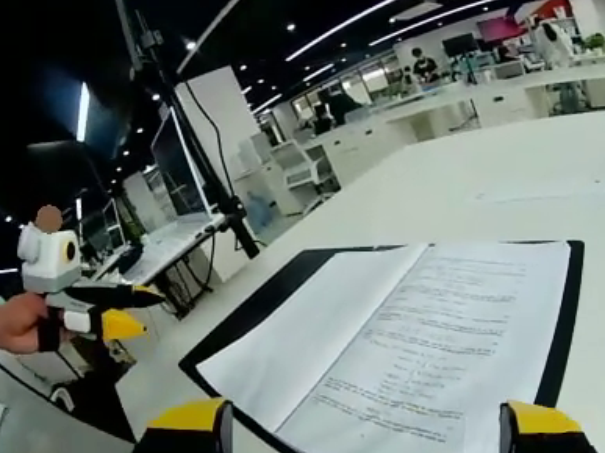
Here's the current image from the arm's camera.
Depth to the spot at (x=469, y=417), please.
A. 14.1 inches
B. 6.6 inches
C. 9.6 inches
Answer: B
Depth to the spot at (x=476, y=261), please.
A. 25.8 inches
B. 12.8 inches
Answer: B
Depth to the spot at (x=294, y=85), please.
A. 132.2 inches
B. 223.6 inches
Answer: B
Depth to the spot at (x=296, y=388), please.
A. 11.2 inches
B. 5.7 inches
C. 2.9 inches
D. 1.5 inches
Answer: A
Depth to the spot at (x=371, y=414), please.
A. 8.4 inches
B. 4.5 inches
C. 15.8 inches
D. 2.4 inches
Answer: A
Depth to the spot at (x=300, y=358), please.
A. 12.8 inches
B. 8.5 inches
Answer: A
